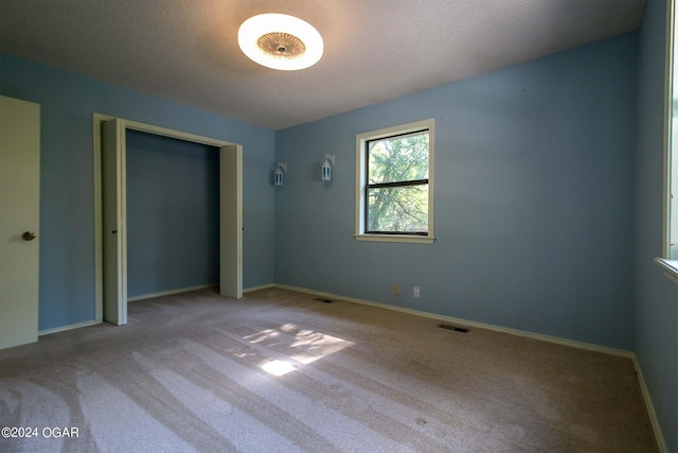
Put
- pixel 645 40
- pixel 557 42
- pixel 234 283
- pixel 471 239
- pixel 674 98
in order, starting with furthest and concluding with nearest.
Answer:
1. pixel 234 283
2. pixel 471 239
3. pixel 557 42
4. pixel 645 40
5. pixel 674 98

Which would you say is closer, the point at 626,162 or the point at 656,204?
the point at 656,204

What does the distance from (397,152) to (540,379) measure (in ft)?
8.74

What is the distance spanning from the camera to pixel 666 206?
1500mm

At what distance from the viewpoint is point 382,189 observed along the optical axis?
12.9 feet

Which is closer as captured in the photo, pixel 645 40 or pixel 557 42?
pixel 645 40

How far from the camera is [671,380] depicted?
132 cm

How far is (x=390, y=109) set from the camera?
373 cm

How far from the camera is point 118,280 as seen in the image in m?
3.11

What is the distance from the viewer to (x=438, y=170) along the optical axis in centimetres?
336

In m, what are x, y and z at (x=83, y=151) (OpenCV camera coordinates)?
(-2.58, -0.76, 3.13)

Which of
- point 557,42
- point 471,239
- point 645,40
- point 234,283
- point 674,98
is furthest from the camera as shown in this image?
point 234,283

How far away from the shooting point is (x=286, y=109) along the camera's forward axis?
4.07 m

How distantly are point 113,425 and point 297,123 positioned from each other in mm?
4031

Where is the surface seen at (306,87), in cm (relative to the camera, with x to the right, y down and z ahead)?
(-35, -151, 337)

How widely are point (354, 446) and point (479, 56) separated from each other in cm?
305

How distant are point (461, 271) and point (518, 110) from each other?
63.5 inches

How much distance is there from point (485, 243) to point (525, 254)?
0.36 metres

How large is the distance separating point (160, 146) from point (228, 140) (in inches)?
38.1

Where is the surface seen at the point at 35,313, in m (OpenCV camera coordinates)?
(-2.62, 0.75, 2.68)

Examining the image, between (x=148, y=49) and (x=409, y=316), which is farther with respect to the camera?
(x=409, y=316)

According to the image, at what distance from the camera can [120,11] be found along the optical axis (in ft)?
7.07

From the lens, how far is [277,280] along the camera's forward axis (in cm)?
503
